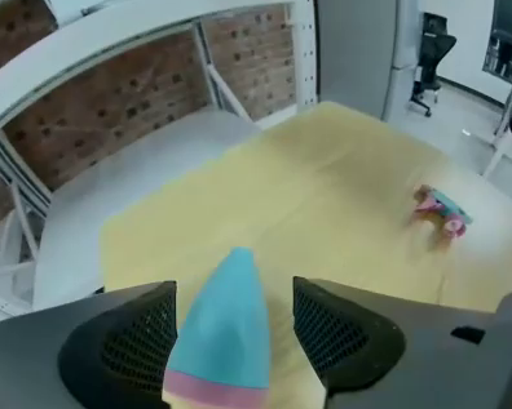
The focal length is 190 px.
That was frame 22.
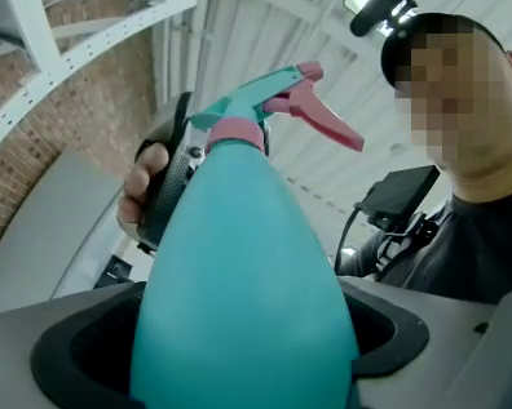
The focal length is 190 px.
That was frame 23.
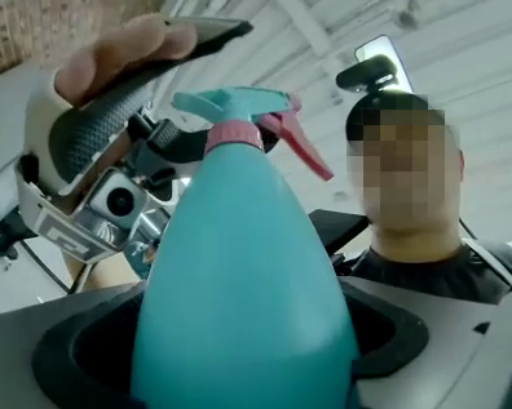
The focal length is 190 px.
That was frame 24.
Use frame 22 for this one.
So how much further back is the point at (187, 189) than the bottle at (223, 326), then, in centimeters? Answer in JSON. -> {"answer_cm": 20.0}
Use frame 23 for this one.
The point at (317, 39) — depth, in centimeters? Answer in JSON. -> {"answer_cm": 115.6}
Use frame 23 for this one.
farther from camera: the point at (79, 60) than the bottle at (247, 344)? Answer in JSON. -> {"answer": true}
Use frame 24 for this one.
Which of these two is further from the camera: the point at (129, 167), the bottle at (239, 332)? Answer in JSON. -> {"answer": "point at (129, 167)"}
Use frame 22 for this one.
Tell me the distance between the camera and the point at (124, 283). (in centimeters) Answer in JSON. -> {"answer_cm": 24.0}
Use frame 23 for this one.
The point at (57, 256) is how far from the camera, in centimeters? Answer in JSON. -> {"answer_cm": 76.4}
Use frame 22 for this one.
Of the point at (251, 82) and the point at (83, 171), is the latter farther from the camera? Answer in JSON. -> {"answer": false}
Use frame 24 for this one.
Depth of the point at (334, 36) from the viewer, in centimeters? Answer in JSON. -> {"answer_cm": 108.4}
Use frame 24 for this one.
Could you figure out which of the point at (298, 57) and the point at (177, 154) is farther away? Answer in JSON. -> {"answer": "point at (298, 57)"}
